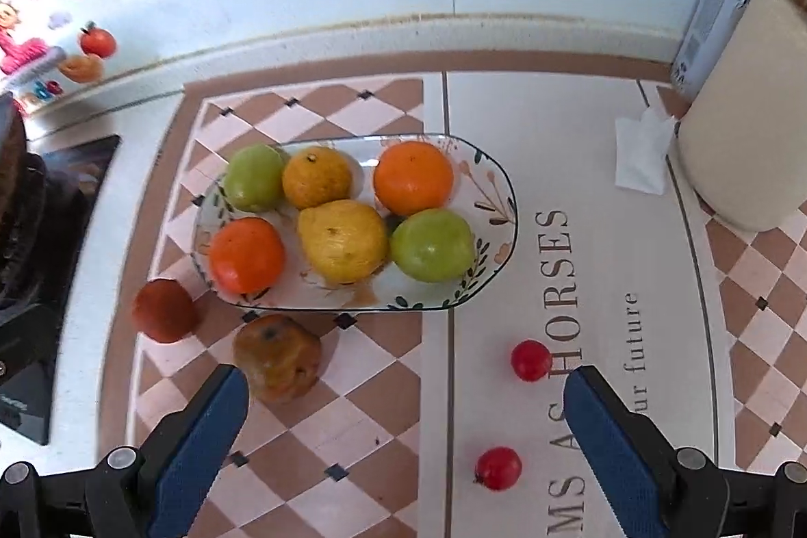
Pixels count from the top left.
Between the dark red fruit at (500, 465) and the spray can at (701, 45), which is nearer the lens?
The dark red fruit.

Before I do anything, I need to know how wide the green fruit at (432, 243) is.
2.3 inches.

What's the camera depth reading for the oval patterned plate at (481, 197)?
13.7 inches.

